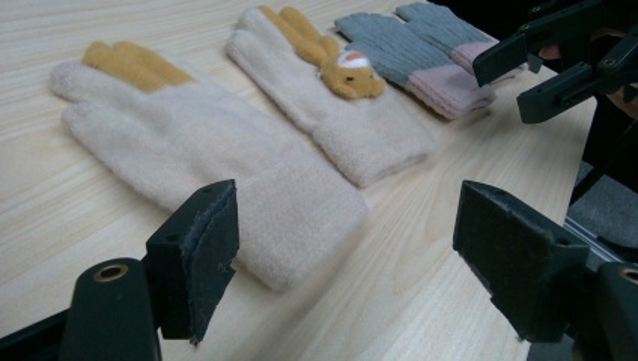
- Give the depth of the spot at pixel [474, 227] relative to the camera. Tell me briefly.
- The range from the camera to the spot at pixel [474, 227] is 9.0 centimeters.
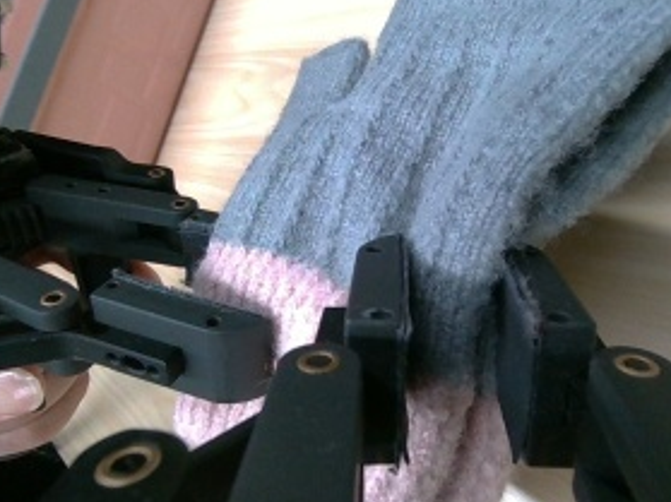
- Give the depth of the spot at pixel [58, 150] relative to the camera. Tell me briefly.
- The range from the camera to the spot at pixel [58, 150] is 17.9 centimeters.
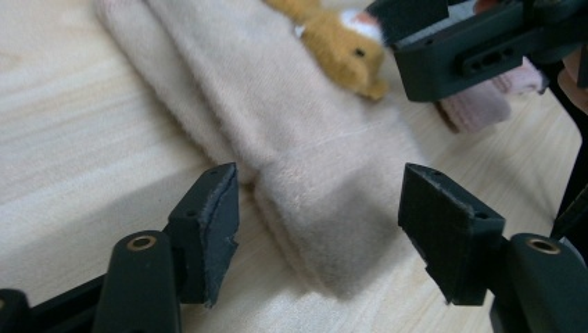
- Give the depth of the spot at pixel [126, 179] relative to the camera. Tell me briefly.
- The range from the camera to the spot at pixel [126, 179] is 10.7 centimeters.
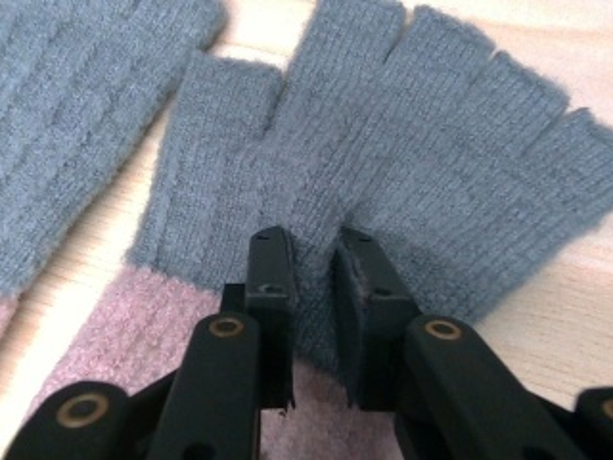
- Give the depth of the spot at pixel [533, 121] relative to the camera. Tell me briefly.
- The range from the camera to the spot at pixel [533, 121] is 9.3 centimeters.
